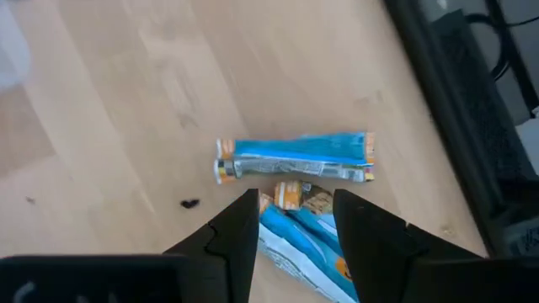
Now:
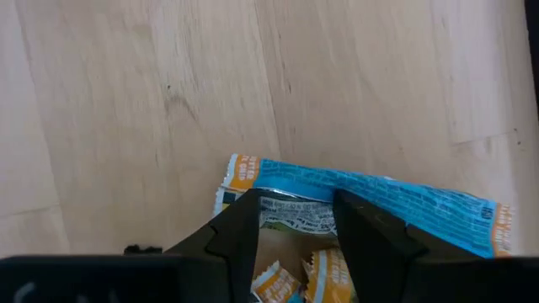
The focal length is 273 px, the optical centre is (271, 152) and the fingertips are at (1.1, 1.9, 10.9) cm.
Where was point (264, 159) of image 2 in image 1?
[236, 140]
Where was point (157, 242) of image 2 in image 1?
[195, 196]
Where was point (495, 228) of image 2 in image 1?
[366, 146]
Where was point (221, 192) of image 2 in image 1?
[216, 161]
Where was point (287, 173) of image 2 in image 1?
[252, 145]
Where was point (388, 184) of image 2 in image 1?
[307, 139]
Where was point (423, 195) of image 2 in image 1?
[326, 140]
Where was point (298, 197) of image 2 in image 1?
[260, 156]
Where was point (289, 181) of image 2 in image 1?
[254, 149]
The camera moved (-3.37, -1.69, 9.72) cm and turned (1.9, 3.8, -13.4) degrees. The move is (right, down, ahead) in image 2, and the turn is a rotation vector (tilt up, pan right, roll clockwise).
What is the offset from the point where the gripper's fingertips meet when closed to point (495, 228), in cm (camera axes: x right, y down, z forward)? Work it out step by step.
Match in image 1: (366, 146)
Lens distortion: small
With the camera's turn undone = (366, 146) rotated by (-1.9, -3.8, 13.4) degrees = (344, 175)
Parallax in x = 344 - 495 = -151 px
Pixels from centre = 344 - 271 = 73 px
Depth = (focal length * move right - pixels from centre * move ahead) / parallax = (273 * (-3.37) - 73 * 9.72) / (-151) = (-920.01 - 709.56) / (-151) = -1629.57 / (-151) = 10.8 cm
Right of the camera ~ 9.0 cm
Down from the camera ~ 3.1 cm
Offset = (right, down, depth) - fingertips = (9.0, 3.1, 10.8) - (1.1, 1.9, 10.9) = (7.9, 1.2, -0.1) cm
Between the fingers? no
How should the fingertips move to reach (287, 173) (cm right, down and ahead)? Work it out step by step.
Match in image 1: (252, 145)
Lens distortion: small
With the camera's turn undone = (252, 145) rotated by (-1.9, -3.8, 13.4) degrees = (235, 148)
Parallax in x = 235 - 287 = -52 px
Pixels from centre = 235 - 271 = -36 px
Depth = (focal length * move right - pixels from centre * move ahead) / parallax = (273 * (-3.37) - (-36) * 9.72) / (-52) = (-920.01 - (-349.92)) / (-52) = -570.09 / (-52) = 11.0 cm
Right of the camera = (x - centre x) * depth / focal length = (287 - 271) * 11.0 / 273 = 0.6 cm
Down from the camera = (y - centre y) * depth / focal length = (173 - 152) * 11.0 / 273 = 0.8 cm
Offset = (right, down, depth) - fingertips = (0.6, 0.8, 11.0) - (1.1, 1.9, 10.9) = (-0.5, -1.1, 0.1) cm
Between the fingers? yes
